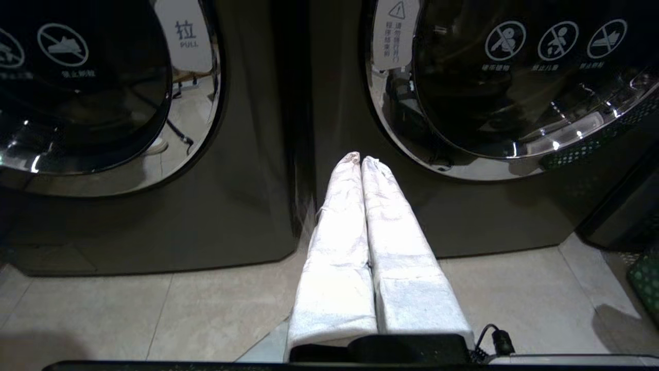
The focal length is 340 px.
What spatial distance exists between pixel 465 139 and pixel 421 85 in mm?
140

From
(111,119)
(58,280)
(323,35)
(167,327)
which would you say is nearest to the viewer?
(323,35)

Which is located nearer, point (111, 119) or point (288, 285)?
point (111, 119)

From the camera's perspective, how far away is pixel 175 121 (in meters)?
0.505

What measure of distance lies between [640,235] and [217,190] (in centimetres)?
99.3

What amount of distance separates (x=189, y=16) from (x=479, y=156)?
48.9 centimetres

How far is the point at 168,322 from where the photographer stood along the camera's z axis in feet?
2.417

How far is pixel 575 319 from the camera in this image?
0.751 meters

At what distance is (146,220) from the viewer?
2.171 ft

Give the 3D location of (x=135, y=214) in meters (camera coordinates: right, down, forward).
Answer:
(-0.375, 0.055, 0.646)

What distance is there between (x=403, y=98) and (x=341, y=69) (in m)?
0.102

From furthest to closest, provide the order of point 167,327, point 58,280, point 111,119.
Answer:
1. point 58,280
2. point 167,327
3. point 111,119

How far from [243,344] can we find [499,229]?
62.1 cm

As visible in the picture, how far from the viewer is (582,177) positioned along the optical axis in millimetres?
673

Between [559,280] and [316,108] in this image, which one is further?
[559,280]

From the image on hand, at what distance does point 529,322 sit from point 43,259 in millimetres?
1090

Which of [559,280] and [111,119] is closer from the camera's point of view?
[111,119]

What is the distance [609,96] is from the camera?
1.781 feet

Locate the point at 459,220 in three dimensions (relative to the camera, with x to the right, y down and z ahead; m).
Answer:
(0.282, 0.076, 0.731)

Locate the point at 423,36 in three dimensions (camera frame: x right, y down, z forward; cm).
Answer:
(12.2, -19.5, 44.0)

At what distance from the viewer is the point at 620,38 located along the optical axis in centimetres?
47.3

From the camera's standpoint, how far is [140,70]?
17.87 inches

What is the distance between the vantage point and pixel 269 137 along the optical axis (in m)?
0.566
